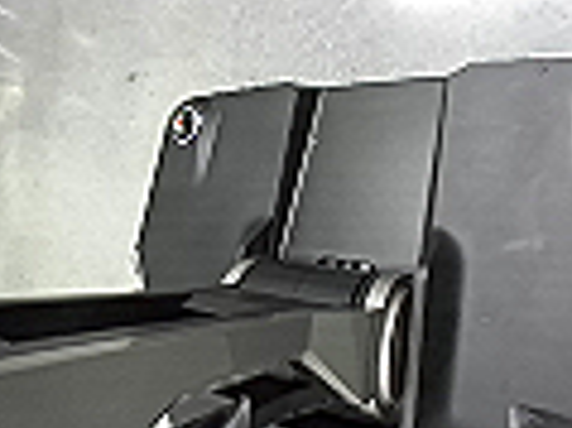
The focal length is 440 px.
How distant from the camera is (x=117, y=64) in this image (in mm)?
1178

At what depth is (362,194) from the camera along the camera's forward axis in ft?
1.683

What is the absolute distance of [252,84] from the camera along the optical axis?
3.102ft

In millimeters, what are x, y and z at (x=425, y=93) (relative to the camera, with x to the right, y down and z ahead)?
(171, -148, 520)

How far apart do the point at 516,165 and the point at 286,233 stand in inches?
10.66

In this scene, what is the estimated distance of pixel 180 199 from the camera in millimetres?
619

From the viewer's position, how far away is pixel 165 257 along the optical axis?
607 mm

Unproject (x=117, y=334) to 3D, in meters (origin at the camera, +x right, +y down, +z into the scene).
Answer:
(-0.069, 0.050, 0.185)

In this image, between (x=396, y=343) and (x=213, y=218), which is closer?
(x=396, y=343)

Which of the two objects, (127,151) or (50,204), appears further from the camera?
(50,204)

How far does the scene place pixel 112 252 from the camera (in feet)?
3.622

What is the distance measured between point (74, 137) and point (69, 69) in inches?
8.22

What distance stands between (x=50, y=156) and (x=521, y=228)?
4.152 feet

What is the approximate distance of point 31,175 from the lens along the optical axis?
1.316 m

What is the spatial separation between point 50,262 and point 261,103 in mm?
917

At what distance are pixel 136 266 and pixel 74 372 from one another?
1.604 ft

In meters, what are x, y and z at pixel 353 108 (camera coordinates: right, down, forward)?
(0.090, -0.139, 0.567)

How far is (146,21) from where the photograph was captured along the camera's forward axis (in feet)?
3.745

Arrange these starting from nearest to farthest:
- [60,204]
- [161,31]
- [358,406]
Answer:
[358,406]
[161,31]
[60,204]

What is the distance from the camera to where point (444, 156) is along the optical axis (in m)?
0.437

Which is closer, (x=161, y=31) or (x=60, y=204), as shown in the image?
(x=161, y=31)

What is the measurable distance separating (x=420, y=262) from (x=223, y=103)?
35.9 centimetres

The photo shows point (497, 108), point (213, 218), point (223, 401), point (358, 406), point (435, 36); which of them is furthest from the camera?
point (435, 36)
